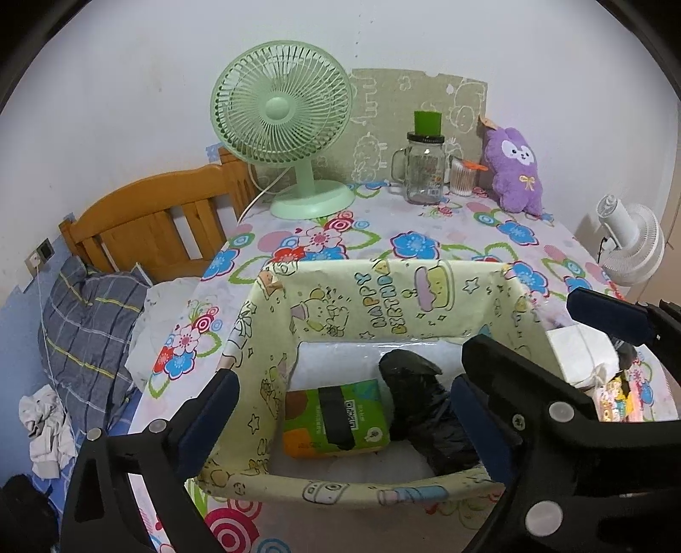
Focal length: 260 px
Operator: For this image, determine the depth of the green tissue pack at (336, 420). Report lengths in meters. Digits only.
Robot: 0.168
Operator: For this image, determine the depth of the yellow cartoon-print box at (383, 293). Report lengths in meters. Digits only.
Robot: 0.200
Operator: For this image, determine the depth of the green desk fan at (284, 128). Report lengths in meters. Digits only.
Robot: 0.316
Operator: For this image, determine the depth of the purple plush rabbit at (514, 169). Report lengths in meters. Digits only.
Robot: 0.423
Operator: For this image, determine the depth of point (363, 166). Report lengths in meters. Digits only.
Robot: 0.568
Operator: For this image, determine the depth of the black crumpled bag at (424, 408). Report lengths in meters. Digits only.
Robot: 0.164
